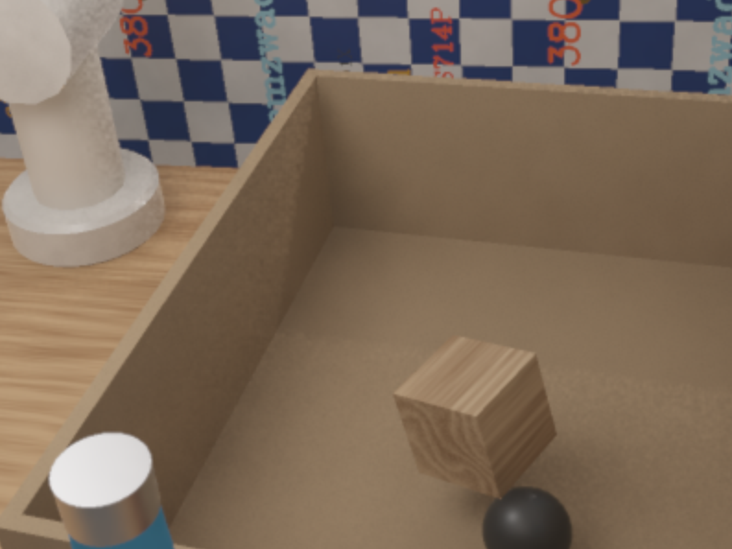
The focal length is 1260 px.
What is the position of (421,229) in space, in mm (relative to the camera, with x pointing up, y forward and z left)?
(30, 850, -37)

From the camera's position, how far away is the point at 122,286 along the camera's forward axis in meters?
0.840

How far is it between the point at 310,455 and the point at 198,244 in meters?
0.134

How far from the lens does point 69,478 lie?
369 mm

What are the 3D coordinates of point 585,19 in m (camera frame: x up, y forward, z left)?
(0.193, 0.953, -0.165)

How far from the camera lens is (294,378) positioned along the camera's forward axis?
745mm

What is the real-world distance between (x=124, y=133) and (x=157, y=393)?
0.528m

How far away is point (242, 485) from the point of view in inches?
26.69

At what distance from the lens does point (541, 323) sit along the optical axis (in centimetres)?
76.9

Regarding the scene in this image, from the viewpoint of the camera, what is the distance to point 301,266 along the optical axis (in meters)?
0.814

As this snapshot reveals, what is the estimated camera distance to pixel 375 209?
2.793 feet

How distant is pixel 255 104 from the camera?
106.0 cm

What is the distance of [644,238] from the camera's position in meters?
0.804

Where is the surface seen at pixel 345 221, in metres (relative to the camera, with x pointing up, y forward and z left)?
(0.036, 0.865, 0.014)
